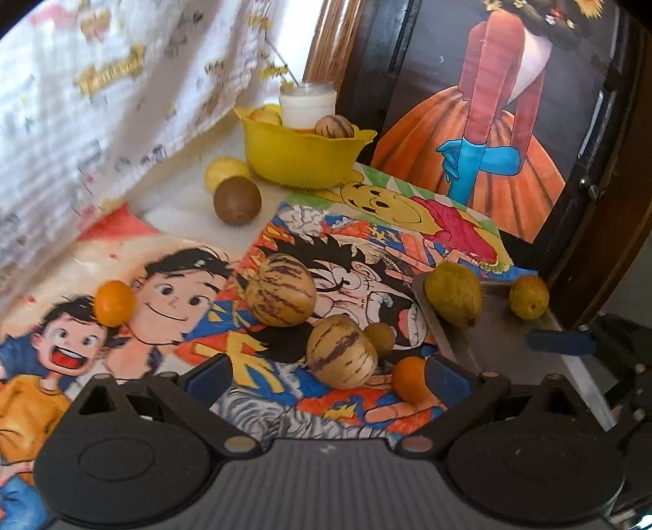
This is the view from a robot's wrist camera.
Nudge the white jar a little rightward in the picture: are the small orange located at <114, 303> and the white jar then further apart or closer together?
Further apart

Measuring distance in pixels from the image's bottom edge, which of the striped melon-like fruit located at <341, 352> or the white jar is closer?
The striped melon-like fruit

If this photo were flipped vertically, top to bottom, would the white jar be on the left or right side of the small orange located at <114, 303>?
Right

Would a stick that only spans the distance from the camera to the white jar be long enough to touch the small orange located at <114, 303> from the camera?
Yes

